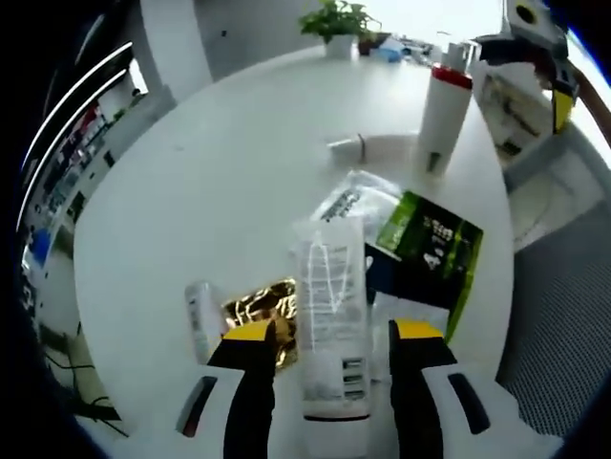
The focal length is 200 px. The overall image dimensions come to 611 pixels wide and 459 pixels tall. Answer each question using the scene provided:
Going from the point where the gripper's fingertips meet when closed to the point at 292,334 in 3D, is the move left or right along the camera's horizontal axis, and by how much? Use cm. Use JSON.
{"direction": "left", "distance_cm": 2.1}

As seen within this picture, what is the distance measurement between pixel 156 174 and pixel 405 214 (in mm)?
436

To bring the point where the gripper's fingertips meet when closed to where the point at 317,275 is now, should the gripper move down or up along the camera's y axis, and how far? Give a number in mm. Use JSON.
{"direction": "up", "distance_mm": 22}

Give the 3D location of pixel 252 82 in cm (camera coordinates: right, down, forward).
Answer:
(-25.2, -53.1, 52.5)

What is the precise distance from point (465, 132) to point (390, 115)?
0.14 m

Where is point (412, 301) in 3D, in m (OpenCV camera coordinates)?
(0.067, 0.050, 0.138)

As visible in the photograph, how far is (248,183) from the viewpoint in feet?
0.74

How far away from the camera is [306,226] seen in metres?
0.17

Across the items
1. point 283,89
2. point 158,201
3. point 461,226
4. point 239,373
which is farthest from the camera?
point 283,89

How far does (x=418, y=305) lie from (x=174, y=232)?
0.888ft

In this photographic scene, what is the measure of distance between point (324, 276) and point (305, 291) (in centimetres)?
1.6

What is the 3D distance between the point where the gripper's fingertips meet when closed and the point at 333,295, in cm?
1.5

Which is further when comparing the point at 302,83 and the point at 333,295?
the point at 302,83

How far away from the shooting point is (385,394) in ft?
0.35

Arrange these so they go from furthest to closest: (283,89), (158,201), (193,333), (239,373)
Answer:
(283,89), (158,201), (193,333), (239,373)

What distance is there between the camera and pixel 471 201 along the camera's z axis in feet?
0.61

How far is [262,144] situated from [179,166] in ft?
0.56

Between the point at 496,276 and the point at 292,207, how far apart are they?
0.22 meters

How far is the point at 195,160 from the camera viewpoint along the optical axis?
27.9 centimetres

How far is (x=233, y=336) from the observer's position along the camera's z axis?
85 millimetres

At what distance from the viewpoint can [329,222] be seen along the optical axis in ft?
0.57

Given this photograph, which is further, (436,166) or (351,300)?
(436,166)

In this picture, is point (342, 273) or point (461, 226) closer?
point (342, 273)

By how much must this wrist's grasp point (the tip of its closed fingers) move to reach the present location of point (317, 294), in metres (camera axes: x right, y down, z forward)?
(-0.002, -0.012, 0.006)

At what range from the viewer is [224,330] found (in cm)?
12.7

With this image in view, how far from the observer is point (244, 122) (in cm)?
32.6

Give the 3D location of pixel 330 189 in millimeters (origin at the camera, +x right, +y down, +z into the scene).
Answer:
(6, -47, 207)
